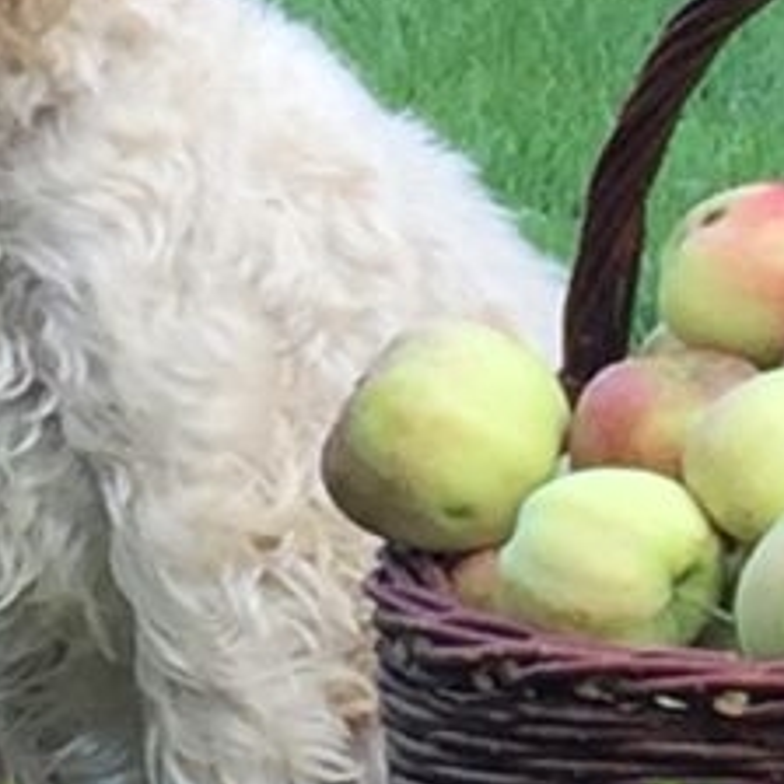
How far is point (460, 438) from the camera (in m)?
3.031
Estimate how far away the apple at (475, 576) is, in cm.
301.0
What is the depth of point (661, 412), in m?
3.041
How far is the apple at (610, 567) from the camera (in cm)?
285.5
